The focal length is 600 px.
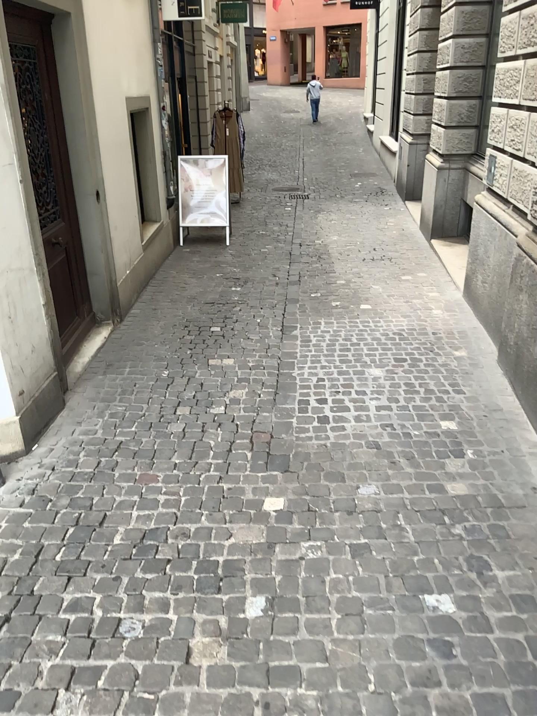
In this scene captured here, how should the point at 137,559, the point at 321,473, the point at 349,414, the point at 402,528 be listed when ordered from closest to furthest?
1. the point at 137,559
2. the point at 402,528
3. the point at 321,473
4. the point at 349,414

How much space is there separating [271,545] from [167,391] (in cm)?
163

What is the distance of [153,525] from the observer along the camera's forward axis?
2.58m

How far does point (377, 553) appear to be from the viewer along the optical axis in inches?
94.3

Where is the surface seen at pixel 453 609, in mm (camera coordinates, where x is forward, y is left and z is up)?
(2105, -657, -918)

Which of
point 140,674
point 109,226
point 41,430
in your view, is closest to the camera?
point 140,674

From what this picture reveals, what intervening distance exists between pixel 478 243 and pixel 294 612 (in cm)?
359

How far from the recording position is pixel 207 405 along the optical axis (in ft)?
12.1

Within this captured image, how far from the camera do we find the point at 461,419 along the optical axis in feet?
11.3

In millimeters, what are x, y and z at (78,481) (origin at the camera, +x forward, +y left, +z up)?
(2889, 917, -635)

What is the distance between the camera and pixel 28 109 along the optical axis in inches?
142

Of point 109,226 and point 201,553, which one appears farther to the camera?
point 109,226

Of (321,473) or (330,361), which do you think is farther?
(330,361)

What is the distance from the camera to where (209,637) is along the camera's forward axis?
6.57 ft

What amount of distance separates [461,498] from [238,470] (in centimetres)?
108

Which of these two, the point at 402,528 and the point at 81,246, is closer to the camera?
the point at 402,528

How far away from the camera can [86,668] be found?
74.4 inches

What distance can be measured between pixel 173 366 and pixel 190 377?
23 centimetres

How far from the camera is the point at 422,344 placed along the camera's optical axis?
453 centimetres

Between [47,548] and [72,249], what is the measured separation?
2.47 metres

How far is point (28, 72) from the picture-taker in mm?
3510

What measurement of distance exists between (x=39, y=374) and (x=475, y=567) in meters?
2.31

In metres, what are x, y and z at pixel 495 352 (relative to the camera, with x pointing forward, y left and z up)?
(4.37, -1.67, -0.02)
